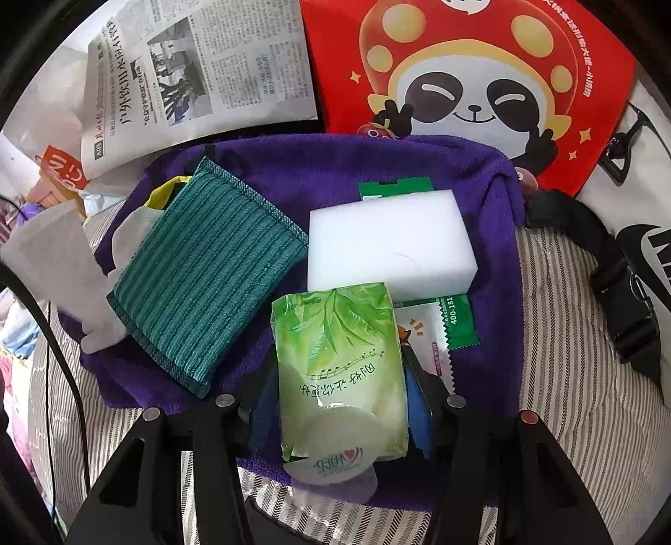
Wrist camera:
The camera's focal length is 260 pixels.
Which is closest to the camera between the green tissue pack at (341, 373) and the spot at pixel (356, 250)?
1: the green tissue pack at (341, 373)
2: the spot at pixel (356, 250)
1: the green tissue pack at (341, 373)
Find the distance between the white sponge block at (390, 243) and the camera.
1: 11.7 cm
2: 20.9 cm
1: 11.7 cm
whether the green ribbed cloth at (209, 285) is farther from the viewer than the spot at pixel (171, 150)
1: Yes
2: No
2: No
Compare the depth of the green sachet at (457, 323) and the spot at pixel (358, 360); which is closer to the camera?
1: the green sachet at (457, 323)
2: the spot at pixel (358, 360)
2: the spot at pixel (358, 360)
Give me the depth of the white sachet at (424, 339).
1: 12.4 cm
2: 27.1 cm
1: 12.4 cm
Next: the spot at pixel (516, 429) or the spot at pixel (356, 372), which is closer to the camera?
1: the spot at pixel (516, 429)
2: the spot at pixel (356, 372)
1: the spot at pixel (516, 429)
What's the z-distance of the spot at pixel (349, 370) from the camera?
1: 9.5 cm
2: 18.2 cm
1: 9.5 cm
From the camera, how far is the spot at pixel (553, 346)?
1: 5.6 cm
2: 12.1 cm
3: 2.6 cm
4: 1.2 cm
2: 12.1 cm
